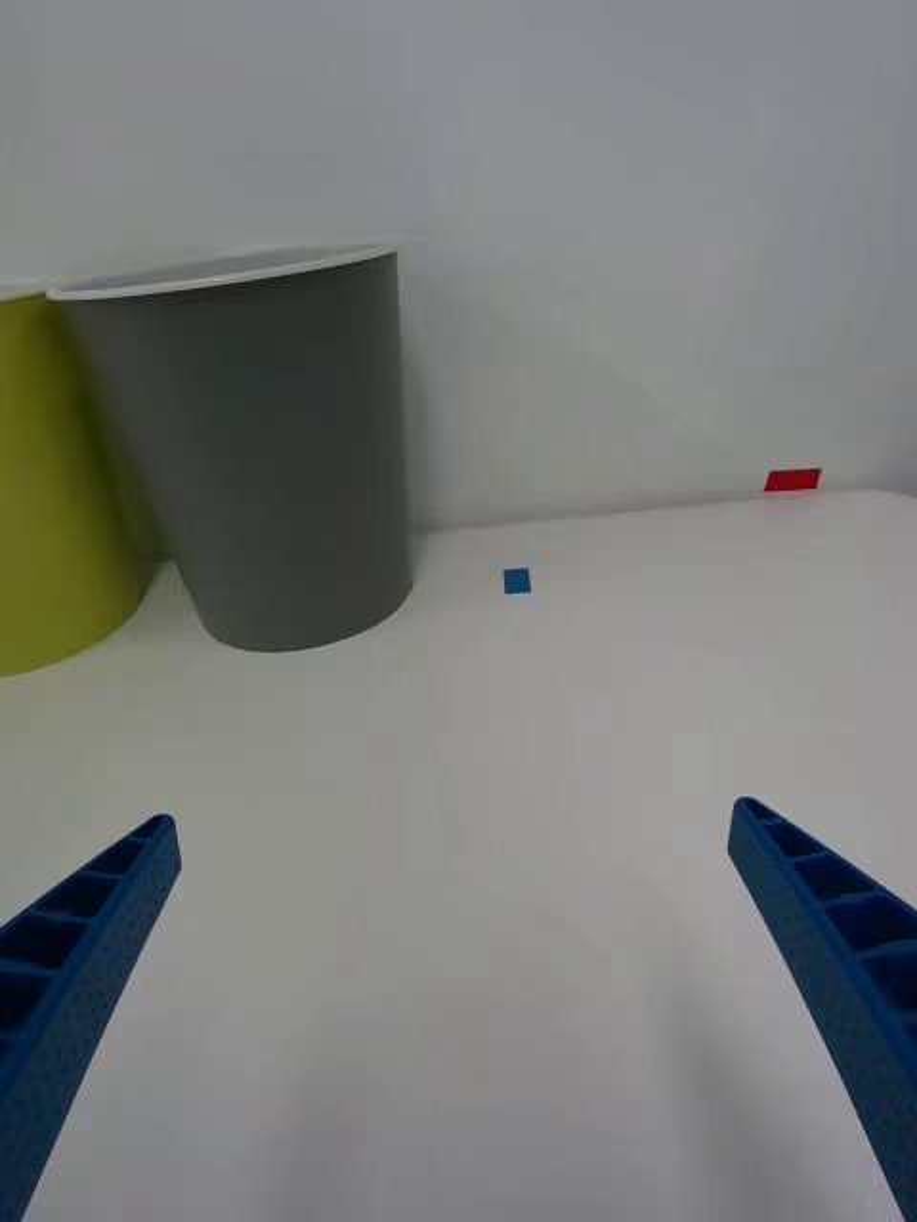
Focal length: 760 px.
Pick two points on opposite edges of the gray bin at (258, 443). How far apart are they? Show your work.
Physical span ≈ 29.4 cm
Edges: (221, 258), (270, 652)
Span in the image = √((270 − 221)² + (652 − 258)²) = 397 px
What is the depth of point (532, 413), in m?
0.60
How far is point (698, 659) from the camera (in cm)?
43.0
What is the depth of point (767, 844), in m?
0.14
